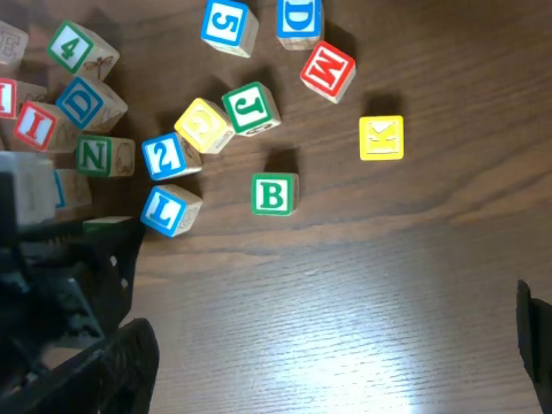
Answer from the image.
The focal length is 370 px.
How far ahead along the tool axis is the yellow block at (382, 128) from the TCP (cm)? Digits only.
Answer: 18.9
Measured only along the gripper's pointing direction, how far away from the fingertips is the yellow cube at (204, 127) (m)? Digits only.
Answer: 0.201
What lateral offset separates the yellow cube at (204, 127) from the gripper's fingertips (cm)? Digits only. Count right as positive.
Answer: -9.2
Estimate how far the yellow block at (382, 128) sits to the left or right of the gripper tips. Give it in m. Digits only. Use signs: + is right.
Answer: 0.038
